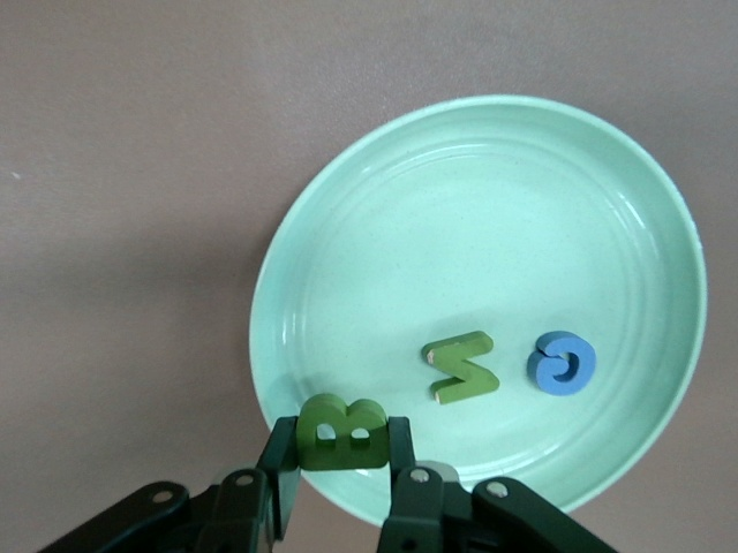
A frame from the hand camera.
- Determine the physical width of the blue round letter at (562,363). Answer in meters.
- 0.031 m
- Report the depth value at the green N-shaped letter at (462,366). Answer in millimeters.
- 206 mm
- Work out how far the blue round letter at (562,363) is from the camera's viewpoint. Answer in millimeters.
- 212 mm
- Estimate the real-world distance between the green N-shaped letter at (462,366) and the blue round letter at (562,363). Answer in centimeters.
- 4.9 cm
